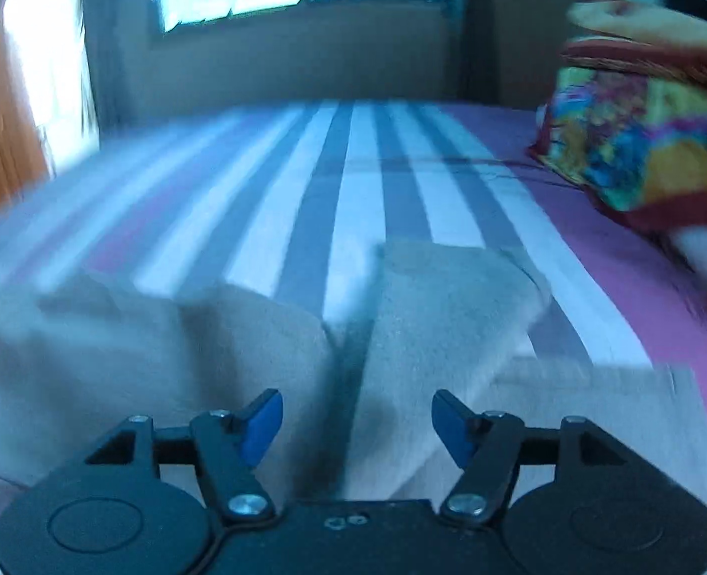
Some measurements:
Input: hey which is further back, the spot at pixel 197,144 or the spot at pixel 151,324
Output: the spot at pixel 197,144
Input: Is the spot at pixel 103,47 less than 60 cm away from where the picture was taken?
Output: no
Input: Find the distance between the spot at pixel 368,155 and the camera.
Output: 60.2 cm
